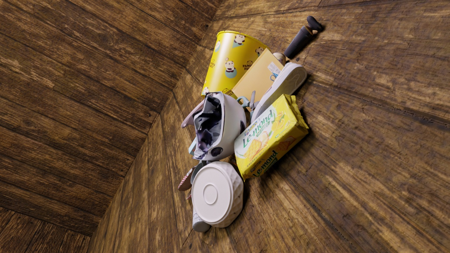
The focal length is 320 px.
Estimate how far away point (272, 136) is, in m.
0.872
